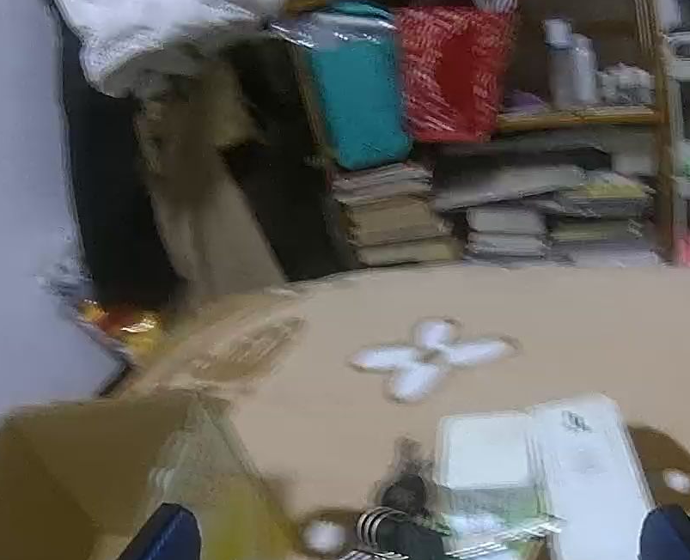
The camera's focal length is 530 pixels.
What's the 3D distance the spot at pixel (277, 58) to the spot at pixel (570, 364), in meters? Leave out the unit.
1.024
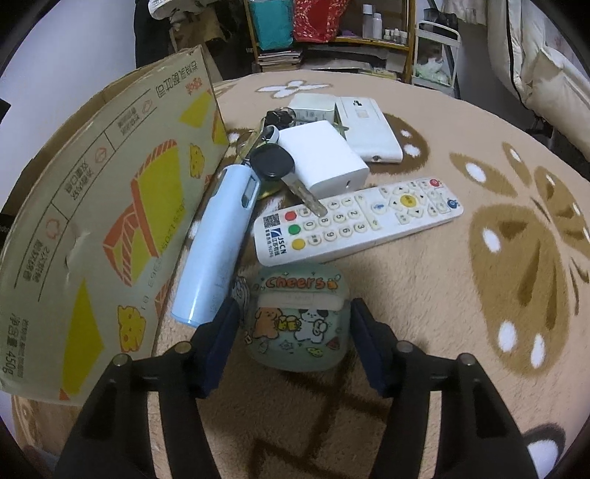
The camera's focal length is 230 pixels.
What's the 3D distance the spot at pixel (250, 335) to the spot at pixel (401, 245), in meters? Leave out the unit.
0.115
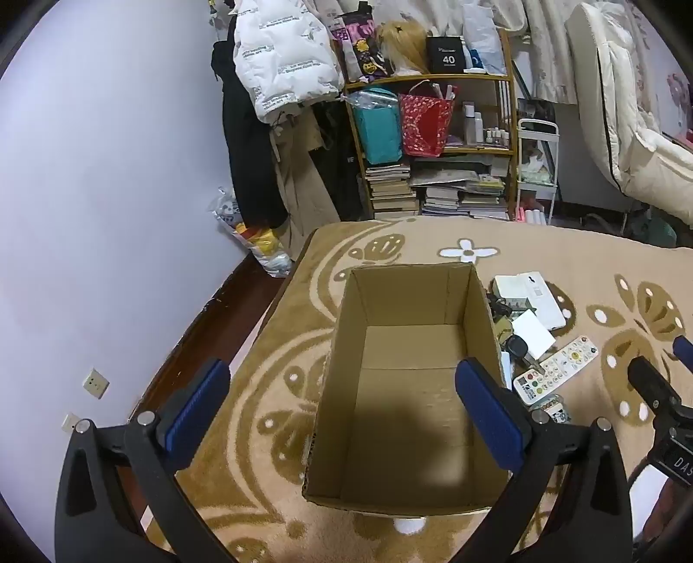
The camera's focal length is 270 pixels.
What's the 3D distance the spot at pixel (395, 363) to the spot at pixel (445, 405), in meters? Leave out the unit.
0.084
